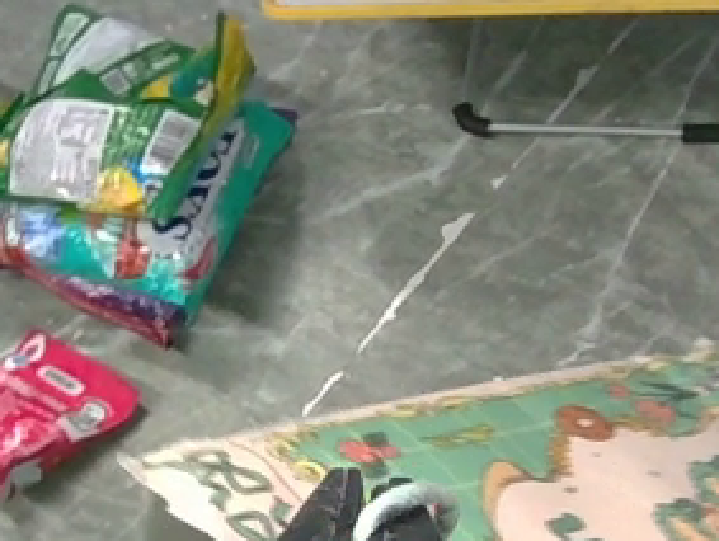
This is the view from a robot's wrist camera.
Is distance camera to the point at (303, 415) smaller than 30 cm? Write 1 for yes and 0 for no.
0
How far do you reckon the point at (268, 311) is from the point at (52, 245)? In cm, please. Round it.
approx. 11 cm
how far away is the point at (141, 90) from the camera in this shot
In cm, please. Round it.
approx. 54 cm
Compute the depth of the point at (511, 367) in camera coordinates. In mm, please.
approx. 501 mm
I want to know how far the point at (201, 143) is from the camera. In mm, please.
approx. 494 mm
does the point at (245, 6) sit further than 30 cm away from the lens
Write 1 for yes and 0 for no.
1
